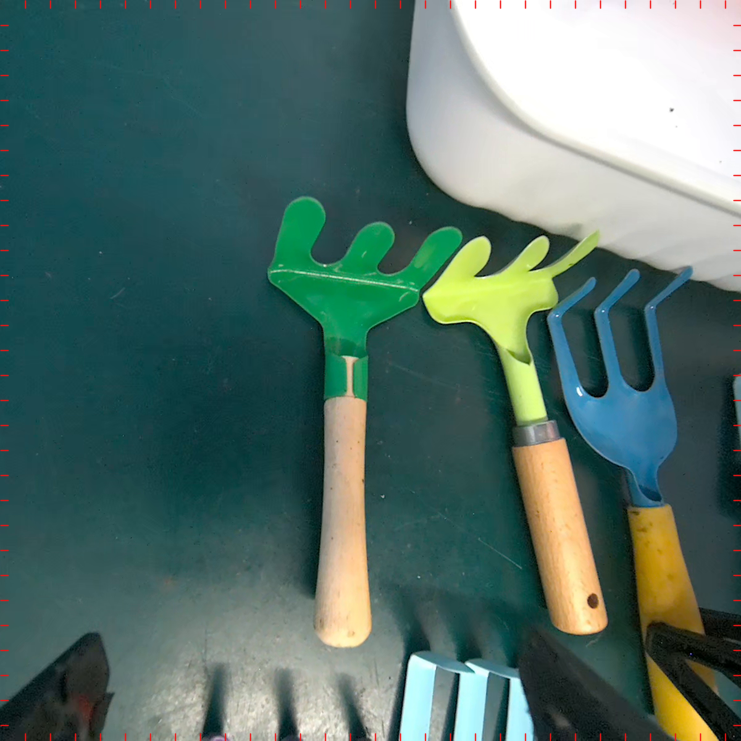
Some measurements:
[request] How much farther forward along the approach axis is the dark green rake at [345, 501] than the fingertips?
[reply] about 6.2 cm
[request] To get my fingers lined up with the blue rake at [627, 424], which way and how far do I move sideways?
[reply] right by 15.7 cm
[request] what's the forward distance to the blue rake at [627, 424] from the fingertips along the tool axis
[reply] about 11.5 cm
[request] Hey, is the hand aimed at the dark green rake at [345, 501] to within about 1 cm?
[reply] no
